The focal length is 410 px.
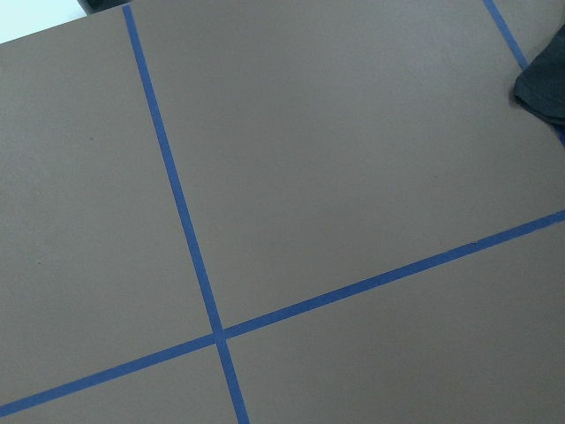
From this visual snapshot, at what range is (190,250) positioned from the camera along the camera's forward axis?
0.417 metres

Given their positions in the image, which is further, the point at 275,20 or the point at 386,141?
the point at 275,20

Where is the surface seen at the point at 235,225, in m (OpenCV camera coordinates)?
(-0.049, 0.012, 0.421)

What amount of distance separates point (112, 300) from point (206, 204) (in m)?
0.133

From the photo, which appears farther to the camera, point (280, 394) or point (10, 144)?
point (10, 144)

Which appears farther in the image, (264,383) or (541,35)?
(541,35)

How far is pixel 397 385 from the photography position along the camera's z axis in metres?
0.381

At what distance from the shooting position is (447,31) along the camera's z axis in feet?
1.529

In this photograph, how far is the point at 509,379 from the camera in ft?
1.241

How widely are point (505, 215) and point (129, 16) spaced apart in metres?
0.475

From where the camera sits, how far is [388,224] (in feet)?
1.364

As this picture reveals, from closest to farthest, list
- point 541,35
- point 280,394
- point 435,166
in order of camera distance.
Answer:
point 280,394, point 435,166, point 541,35

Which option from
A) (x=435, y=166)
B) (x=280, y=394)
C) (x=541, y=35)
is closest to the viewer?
(x=280, y=394)

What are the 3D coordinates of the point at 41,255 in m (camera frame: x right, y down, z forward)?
(-0.248, 0.043, 0.422)

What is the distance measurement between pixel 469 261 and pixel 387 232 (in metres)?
0.083

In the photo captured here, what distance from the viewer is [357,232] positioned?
415 millimetres

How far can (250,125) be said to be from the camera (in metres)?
0.447

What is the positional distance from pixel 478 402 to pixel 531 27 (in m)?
0.408

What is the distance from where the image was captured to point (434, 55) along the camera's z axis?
459 mm

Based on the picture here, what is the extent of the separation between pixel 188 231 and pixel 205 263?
3.8 cm

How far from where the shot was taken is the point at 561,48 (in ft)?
1.472

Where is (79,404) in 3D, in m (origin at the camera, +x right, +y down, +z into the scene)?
(-0.192, 0.179, 0.386)

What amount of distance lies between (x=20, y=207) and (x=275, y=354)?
0.309m
